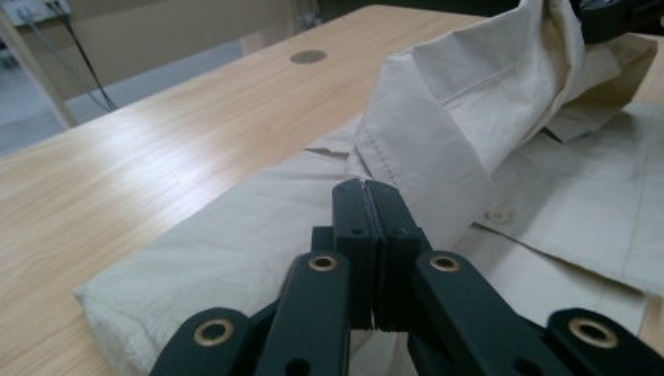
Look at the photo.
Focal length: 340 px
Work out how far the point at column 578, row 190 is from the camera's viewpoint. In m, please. 0.213 metres
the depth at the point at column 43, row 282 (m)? 0.203 metres
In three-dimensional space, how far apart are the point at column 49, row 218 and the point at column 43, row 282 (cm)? 6.5 centimetres
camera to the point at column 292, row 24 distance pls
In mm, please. 1878 millimetres
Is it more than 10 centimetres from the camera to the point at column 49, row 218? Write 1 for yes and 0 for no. 1
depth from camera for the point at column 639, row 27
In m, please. 0.183 metres
